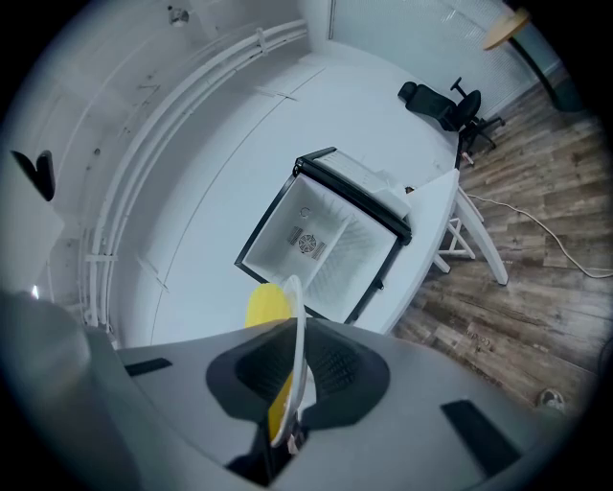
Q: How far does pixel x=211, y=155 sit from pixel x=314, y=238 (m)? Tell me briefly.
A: That's roughly 1.428 m.
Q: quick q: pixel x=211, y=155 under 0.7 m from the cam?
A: No
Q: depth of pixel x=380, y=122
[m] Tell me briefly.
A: Maybe 1.144 m.
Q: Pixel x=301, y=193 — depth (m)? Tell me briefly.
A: The camera is 0.588 m from pixel x=301, y=193.
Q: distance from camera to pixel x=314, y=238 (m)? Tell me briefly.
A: It's roughly 0.680 m from the lens.
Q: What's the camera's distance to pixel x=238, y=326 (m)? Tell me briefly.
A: It's roughly 1.151 m from the lens.
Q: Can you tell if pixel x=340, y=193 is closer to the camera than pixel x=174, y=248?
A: Yes
